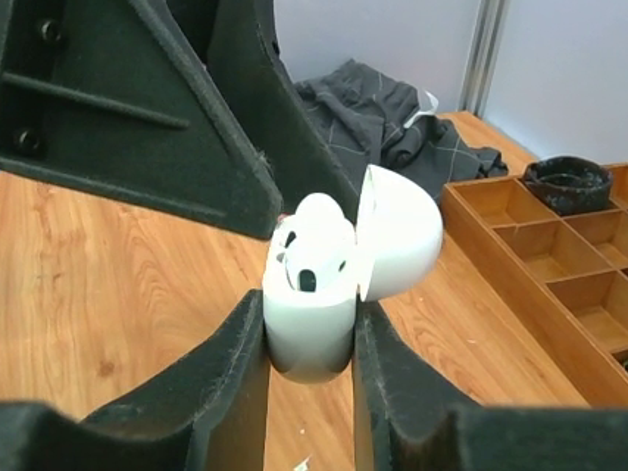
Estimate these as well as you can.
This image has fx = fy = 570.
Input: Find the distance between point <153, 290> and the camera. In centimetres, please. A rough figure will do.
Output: Relative to the camera, point <153, 290> sits at a depth of 53 cm.
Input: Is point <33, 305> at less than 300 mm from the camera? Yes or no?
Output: no
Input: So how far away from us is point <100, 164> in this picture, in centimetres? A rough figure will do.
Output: Along the camera's viewing axis, point <100, 164> is 16 cm out.
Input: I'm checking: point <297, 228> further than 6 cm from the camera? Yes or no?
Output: yes
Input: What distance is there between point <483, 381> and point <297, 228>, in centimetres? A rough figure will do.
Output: The actual distance between point <483, 381> and point <297, 228> is close to 38 cm.
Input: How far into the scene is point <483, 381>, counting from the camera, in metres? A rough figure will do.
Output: From the lens, point <483, 381> is about 0.46 m away.
